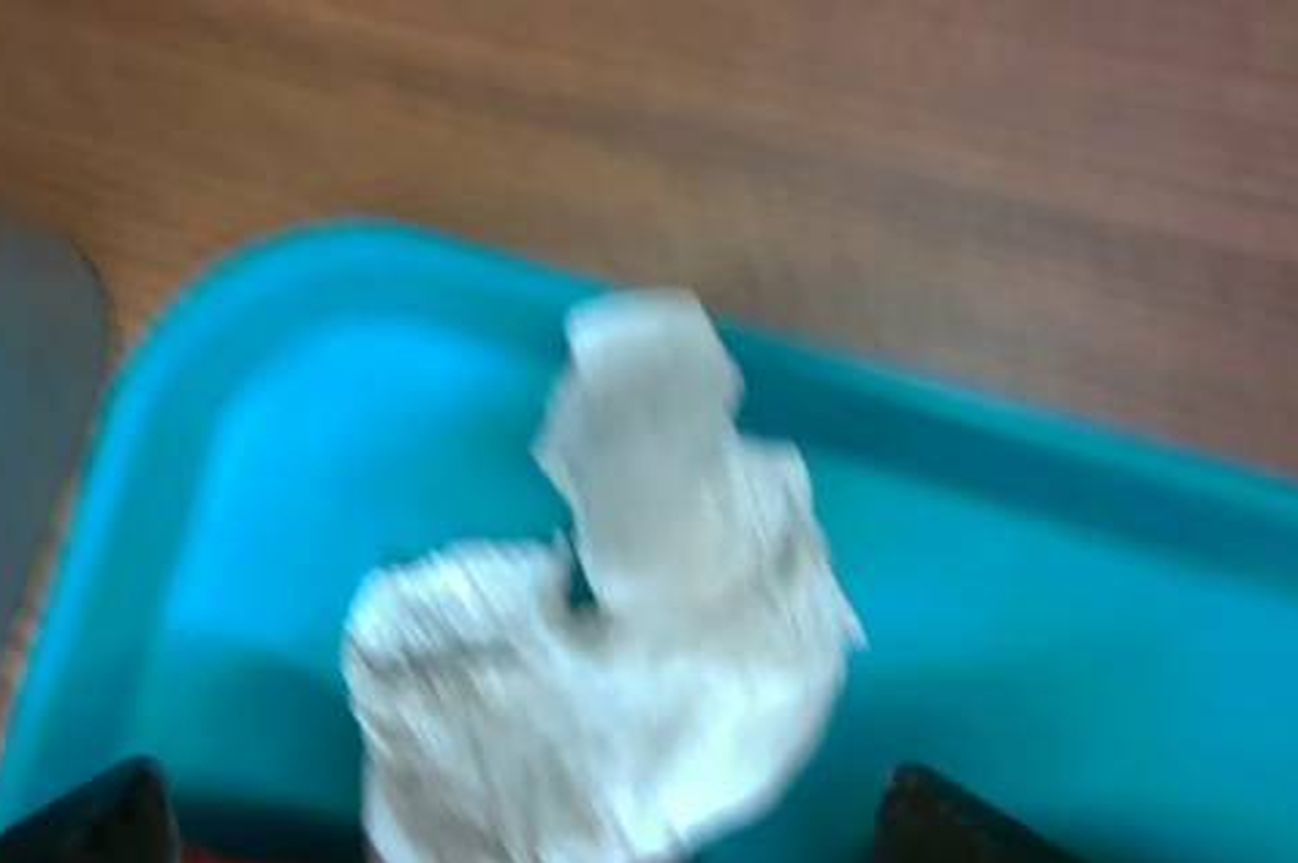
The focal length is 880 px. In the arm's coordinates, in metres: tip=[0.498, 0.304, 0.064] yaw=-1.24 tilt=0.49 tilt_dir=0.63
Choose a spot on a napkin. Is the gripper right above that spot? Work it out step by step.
Napkin: at (596, 652)
Going straight down, the gripper lands at: (556, 732)
Gap right in the image ≈ 0.006 m
Gap up in the image ≈ 0.012 m
Image right, in the arm's axes = (cos(yaw), sin(yaw)) = (cos(-1.24), sin(-1.24)) = (0.325, -0.946)
Image up, in the arm's axes = (-sin(yaw), cos(yaw)) = (0.946, 0.325)
Move = gap right · image right + gap up · image up = 0.006 · (0.325, -0.946) + 0.012 · (0.946, 0.325) = (0.013, -0.002) m
Target = tip + move = (0.498, 0.304) + (0.013, -0.002) = (0.511, 0.302) m
Length of the move = √(0.013² + (-0.002)²) = 0.013 m
Lined up (within 0.02 m)? 0.013 < 0.02, so yes
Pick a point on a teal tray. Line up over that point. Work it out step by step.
Teal tray: at (286, 462)
Going straight down, the gripper lands at: (556, 732)
Gap right in the image ≈ -0.057 m
Gap up in the image ≈ 0.042 m
Image right, in the arm's axes = (cos(yaw), sin(yaw)) = (cos(-1.24), sin(-1.24)) = (0.325, -0.946)
Image up, in the arm's axes = (-sin(yaw), cos(yaw)) = (0.946, 0.325)
Move = gap right · image right + gap up · image up = -0.057 · (0.325, -0.946) + 0.042 · (0.946, 0.325) = (0.021, 0.068) m
Target = tip + move = (0.498, 0.304) + (0.021, 0.068) = (0.519, 0.372) m
Length of the move = √(0.021² + 0.068²) = 0.071 m
Lined up already (within 0.02 m)? 0.071 ≥ 0.02, so no
